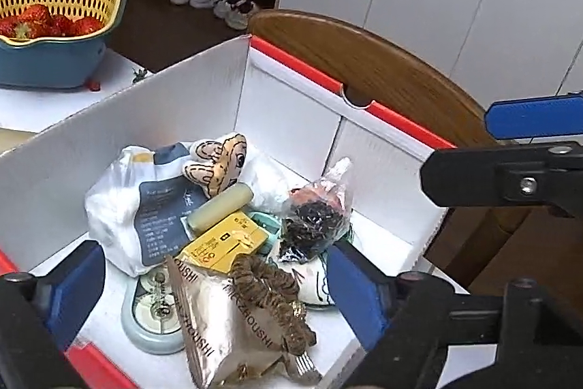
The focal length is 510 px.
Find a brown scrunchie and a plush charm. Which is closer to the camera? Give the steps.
Brown scrunchie: pixel (261, 285), depth ≈ 29.4 cm
Plush charm: pixel (223, 155), depth ≈ 37.3 cm
Depths: 29.4 < 37.3
Closer: brown scrunchie
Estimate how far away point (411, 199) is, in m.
0.392
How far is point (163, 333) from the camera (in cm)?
30.8
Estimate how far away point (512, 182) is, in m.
0.134
